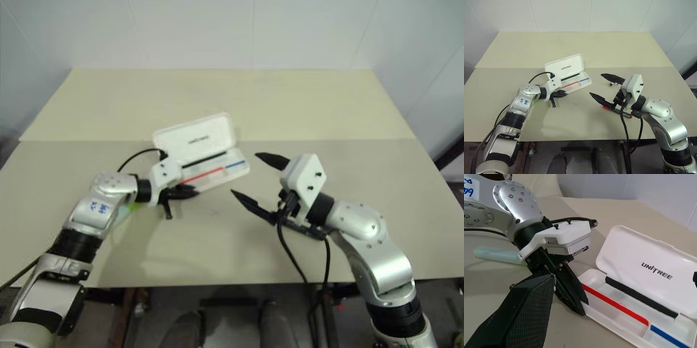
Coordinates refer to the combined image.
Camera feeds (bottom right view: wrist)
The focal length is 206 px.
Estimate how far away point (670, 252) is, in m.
0.331
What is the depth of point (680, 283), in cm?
32.6
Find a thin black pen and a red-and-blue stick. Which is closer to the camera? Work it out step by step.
Thin black pen: at (640, 297), depth ≈ 33.6 cm
Red-and-blue stick: at (617, 305), depth ≈ 30.3 cm
Compare the depths: 30.3 < 33.6
Answer: red-and-blue stick
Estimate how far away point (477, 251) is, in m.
0.335
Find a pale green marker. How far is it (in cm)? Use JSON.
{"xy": [494, 253], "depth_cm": 33.9}
